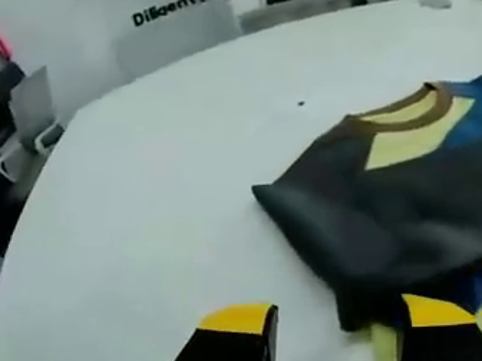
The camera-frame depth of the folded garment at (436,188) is 19.4 centimeters.
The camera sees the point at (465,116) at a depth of 24.7 centimeters.
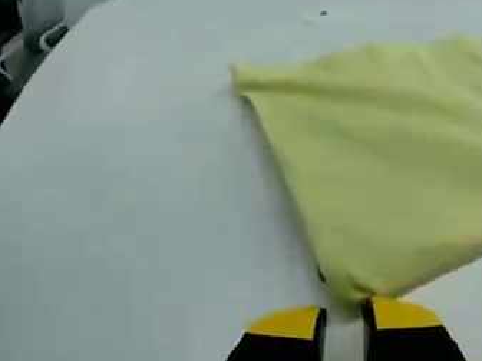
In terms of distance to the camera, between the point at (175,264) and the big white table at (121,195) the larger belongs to the big white table at (121,195).
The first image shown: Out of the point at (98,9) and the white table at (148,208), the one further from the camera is the point at (98,9).
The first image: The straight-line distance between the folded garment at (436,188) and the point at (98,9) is 257.8 centimeters.
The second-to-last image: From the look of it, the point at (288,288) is 18.9 centimeters from the camera.
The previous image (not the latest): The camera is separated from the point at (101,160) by 49.1 centimeters.
